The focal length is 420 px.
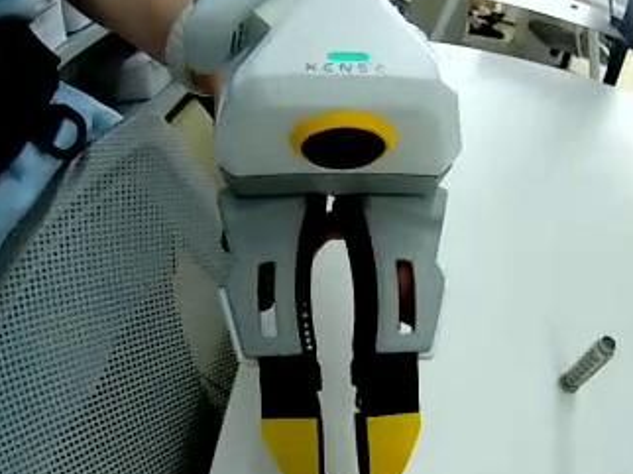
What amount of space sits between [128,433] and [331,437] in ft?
0.425

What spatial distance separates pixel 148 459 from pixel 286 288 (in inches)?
6.98

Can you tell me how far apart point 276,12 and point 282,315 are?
0.099m

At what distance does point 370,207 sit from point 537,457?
0.194m

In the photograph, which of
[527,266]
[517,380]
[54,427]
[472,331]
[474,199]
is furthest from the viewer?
[474,199]

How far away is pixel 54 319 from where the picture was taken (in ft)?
0.661

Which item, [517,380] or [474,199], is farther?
[474,199]

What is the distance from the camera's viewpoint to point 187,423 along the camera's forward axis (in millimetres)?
263

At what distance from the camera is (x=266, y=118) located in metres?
0.102

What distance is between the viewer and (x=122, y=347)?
237 millimetres

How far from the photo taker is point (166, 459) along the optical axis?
0.785 feet

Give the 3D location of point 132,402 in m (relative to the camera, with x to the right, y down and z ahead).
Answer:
(-0.120, 0.099, 0.233)

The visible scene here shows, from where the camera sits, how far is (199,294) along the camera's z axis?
295 millimetres

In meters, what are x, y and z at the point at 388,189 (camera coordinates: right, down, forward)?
(0.025, -0.017, 0.146)

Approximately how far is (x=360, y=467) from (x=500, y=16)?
3.975m

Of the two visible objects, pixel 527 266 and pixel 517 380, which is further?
pixel 527 266

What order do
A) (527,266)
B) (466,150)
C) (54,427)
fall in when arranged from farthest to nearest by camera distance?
(466,150), (527,266), (54,427)

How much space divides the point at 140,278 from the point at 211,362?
0.278ft

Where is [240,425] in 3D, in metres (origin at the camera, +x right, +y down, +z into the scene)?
(-0.049, 0.115, 0.237)

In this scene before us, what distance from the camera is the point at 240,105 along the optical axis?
0.327 ft

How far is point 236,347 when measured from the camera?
0.144 metres

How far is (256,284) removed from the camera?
5.81 inches

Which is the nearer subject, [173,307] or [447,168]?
[447,168]
